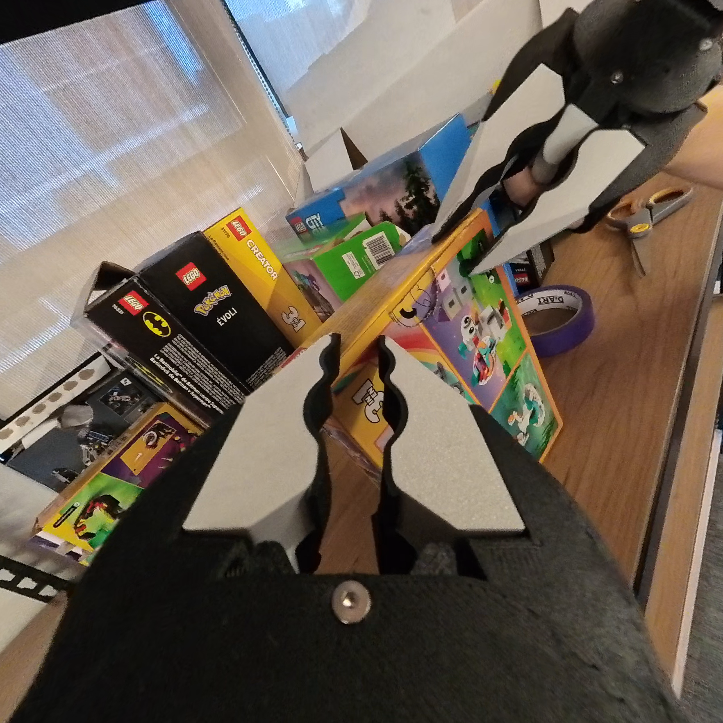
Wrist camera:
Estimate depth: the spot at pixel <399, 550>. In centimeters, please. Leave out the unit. 26.0
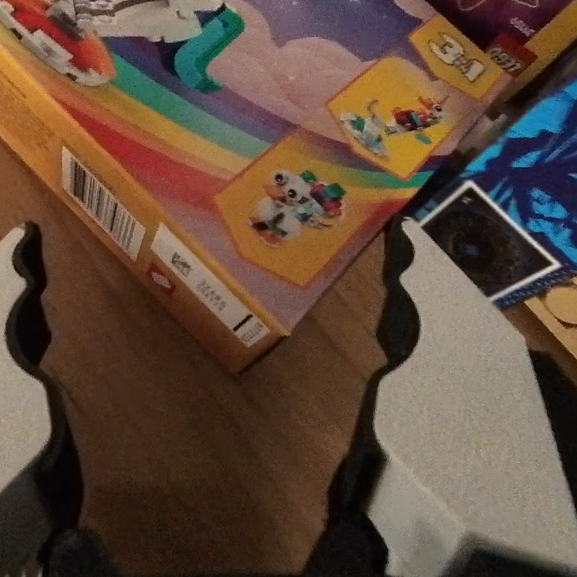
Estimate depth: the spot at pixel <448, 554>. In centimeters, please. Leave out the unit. 6.7
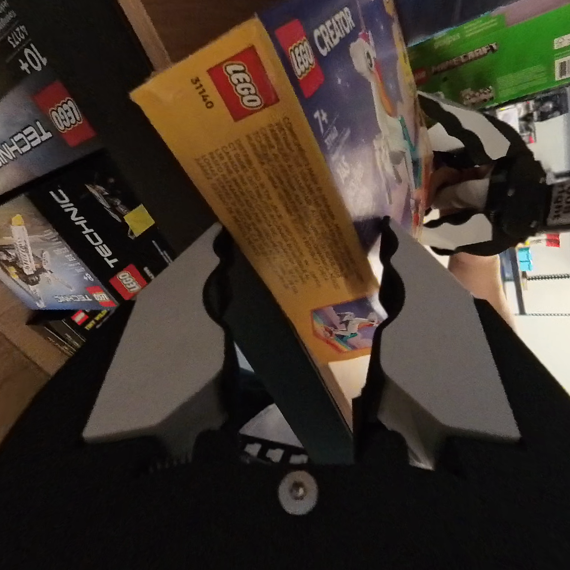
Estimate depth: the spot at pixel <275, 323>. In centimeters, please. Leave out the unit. 19.7
